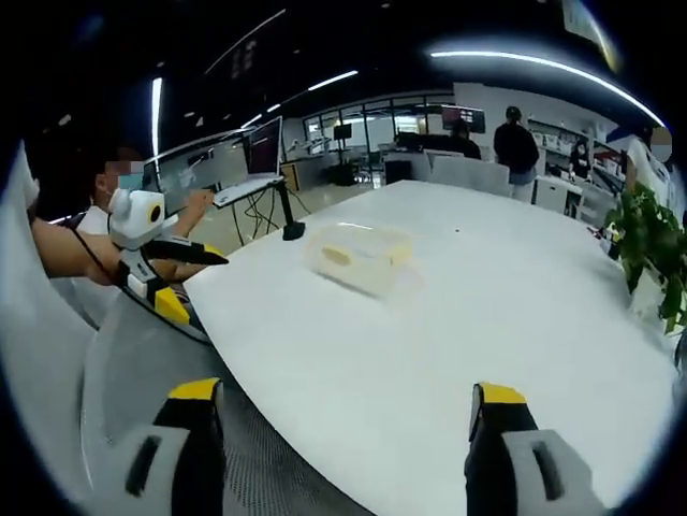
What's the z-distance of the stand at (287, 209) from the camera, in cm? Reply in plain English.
Maybe 101.3 cm.
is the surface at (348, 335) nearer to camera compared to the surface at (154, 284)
No
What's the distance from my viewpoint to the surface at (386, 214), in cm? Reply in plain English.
Estimated at 70.6 cm.
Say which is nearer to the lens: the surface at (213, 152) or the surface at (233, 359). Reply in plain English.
Closer: the surface at (233, 359)
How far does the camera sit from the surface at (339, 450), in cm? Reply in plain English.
Looks like 17.6 cm.
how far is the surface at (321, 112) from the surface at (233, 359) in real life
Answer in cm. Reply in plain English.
Somewhere around 588.6 cm.
